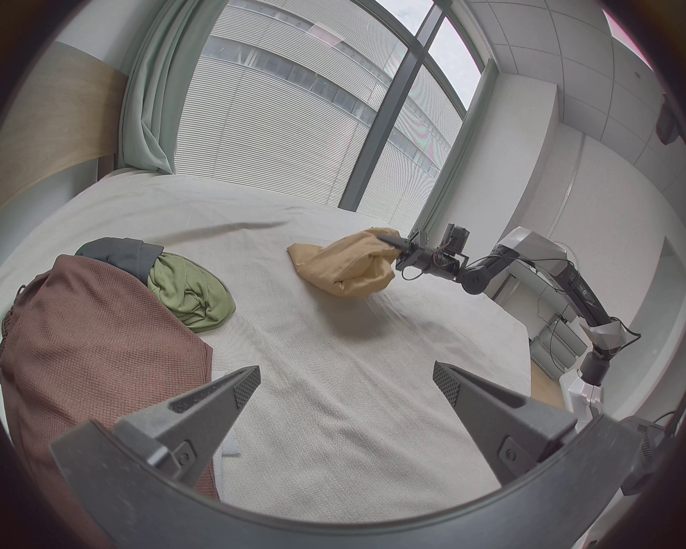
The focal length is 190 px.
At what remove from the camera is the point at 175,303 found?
6.95 inches

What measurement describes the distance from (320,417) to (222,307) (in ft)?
0.60

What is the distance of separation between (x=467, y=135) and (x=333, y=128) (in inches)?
60.51

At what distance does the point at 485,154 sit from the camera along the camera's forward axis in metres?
1.45

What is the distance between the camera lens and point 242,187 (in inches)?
33.89

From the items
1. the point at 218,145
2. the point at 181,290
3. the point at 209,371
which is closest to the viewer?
the point at 209,371

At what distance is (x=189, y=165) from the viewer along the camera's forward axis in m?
0.73

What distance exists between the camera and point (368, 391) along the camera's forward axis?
22.1cm

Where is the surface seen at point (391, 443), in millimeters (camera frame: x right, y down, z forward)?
(57, 196, 165)

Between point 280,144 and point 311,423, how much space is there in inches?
51.45

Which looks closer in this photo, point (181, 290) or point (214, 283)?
point (181, 290)

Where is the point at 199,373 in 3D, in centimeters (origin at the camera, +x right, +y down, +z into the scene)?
(-14.1, 9.8, 14.1)

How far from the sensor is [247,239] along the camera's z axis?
16.46 inches

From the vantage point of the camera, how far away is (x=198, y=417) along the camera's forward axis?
0.137 ft

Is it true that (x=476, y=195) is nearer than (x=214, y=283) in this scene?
No

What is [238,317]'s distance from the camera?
23.8 cm

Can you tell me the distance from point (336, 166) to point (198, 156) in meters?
0.94

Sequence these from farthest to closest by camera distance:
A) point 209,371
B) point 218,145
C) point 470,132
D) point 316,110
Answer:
point 470,132 → point 316,110 → point 218,145 → point 209,371

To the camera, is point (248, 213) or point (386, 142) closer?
point (248, 213)

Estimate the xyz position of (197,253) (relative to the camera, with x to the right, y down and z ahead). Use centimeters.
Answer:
(-27.9, -4.0, 29.8)

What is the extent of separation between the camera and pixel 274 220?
586 mm

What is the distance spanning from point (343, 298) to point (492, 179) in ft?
7.08
